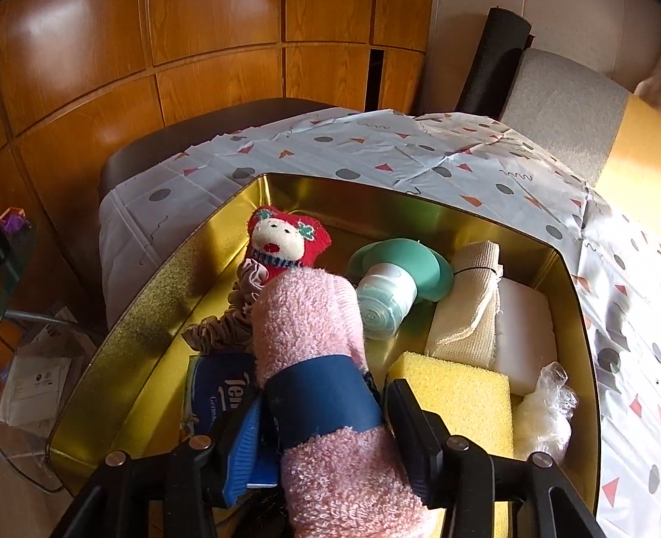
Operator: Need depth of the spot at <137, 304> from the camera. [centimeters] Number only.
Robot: 14.9
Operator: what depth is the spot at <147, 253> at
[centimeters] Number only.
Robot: 25.3
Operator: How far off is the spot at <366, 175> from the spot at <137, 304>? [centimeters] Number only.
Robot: 30.0
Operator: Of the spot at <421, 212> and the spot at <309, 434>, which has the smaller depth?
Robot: spot at <309, 434>
